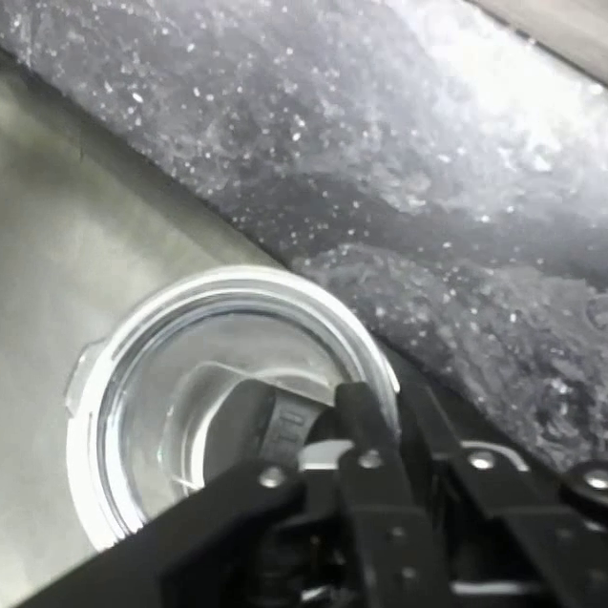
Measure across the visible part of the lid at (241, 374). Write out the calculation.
Physical size ~ 8.6 cm
Opposite edges: (67, 445), (363, 326)
Size in pixels = sqrt((363 - 67)**2 + (445 - 326)**2) = 319 px
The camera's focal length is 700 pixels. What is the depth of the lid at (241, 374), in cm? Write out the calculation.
Depth = focal length * physical size / size in pixels = 700 * 8.6 / 319 = 18.9 cm
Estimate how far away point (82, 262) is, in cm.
35.5
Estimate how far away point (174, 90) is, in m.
0.197
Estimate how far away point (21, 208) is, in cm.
36.3
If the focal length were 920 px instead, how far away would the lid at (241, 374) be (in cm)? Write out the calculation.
Depth = focal length * physical size / size in pixels = 920 * 8.6 / 319 = 24.8 cm
